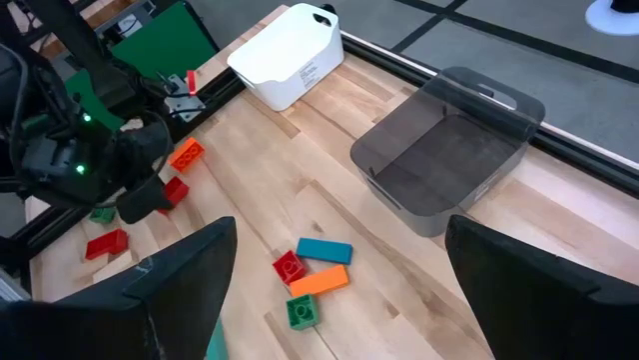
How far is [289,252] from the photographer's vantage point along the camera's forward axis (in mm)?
428

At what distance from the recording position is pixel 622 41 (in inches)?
56.29

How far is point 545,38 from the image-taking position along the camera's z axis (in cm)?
157.5

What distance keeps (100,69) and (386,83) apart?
0.469 metres

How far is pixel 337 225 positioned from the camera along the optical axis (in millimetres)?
449

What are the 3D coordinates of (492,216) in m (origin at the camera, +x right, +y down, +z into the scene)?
(0.210, 0.045, 0.389)

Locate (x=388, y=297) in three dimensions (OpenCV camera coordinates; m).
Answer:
(0.082, 0.138, 0.378)

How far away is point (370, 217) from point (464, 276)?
0.345 meters

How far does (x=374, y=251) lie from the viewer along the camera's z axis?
413mm

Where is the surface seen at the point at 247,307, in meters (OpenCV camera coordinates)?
(-0.094, 0.169, 0.426)

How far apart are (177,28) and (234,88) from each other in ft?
3.314

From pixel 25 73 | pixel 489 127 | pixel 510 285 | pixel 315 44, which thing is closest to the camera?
pixel 510 285

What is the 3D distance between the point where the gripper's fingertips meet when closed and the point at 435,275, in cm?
30.8

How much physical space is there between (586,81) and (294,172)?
1528 millimetres

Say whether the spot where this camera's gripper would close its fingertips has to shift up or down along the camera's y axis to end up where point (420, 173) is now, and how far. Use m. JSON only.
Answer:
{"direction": "up", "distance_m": 0.026}

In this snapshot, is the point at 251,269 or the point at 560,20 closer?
the point at 251,269

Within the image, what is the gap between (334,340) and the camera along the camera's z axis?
0.372 meters

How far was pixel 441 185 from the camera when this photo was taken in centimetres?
43.0

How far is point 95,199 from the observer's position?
398 mm

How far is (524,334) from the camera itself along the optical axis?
7.3 centimetres

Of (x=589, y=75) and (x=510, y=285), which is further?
(x=589, y=75)

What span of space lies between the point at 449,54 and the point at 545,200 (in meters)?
1.570

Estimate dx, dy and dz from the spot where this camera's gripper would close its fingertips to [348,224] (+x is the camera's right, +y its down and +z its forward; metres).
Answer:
(0.031, 0.043, 0.334)

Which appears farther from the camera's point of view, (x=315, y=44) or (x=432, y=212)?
(x=315, y=44)

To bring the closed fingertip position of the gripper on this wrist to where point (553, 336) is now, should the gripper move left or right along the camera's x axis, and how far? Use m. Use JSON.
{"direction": "right", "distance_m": 0.037}

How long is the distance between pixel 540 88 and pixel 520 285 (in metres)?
1.711

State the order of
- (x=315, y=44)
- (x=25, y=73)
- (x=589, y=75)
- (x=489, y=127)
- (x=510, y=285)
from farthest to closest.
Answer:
(x=589, y=75) → (x=315, y=44) → (x=489, y=127) → (x=25, y=73) → (x=510, y=285)
